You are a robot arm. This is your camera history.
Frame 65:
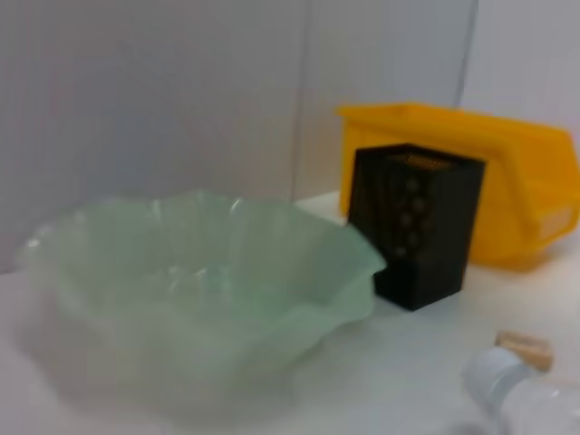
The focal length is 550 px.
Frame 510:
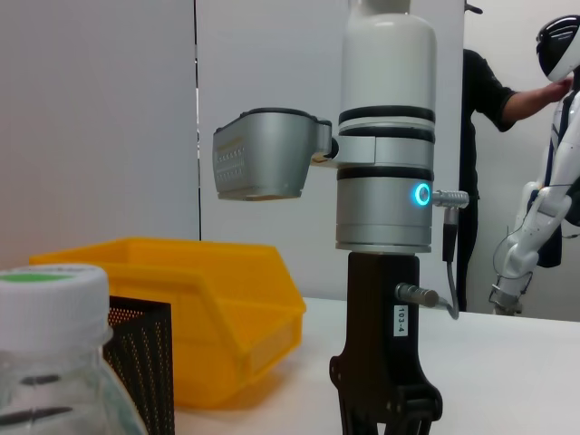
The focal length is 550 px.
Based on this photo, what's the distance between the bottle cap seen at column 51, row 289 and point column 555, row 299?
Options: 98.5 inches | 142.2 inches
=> 98.5 inches
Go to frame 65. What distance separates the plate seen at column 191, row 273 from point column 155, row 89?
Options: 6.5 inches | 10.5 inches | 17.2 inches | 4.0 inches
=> 6.5 inches
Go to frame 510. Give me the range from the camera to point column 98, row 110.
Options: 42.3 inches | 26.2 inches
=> 26.2 inches
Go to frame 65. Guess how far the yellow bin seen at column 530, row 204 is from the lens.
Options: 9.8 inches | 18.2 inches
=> 18.2 inches
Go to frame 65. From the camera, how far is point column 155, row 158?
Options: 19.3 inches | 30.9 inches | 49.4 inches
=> 19.3 inches
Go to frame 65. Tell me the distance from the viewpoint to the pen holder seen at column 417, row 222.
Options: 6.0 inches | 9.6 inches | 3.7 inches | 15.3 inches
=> 15.3 inches
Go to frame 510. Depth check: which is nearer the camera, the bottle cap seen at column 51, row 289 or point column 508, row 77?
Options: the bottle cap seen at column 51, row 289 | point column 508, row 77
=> the bottle cap seen at column 51, row 289
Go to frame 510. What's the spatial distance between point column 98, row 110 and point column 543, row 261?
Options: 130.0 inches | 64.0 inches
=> 64.0 inches
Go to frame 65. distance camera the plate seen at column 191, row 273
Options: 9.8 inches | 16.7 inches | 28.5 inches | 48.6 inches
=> 16.7 inches
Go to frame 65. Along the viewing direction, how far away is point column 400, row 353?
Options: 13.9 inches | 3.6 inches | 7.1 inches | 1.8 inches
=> 13.9 inches
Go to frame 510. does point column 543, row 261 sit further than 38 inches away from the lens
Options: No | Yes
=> Yes
